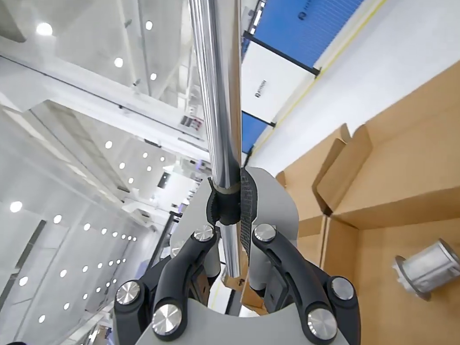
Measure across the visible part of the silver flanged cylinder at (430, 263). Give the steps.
Actual size ≈ 6.8 cm
Endpoints: (401, 285), (452, 249)
Size in pixels = √((452 − 401)² + (285 − 249)²) = 62 px
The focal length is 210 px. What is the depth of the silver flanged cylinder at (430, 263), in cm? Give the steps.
Depth = focal length × actual size ÷ size in pixels = 210 × 6.8 ÷ 62 = 23.0 cm
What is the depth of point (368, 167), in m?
0.404
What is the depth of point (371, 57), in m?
1.806
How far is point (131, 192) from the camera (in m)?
5.628
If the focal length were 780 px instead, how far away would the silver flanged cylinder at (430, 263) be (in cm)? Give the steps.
Depth = focal length × actual size ÷ size in pixels = 780 × 6.8 ÷ 62 = 85.5 cm
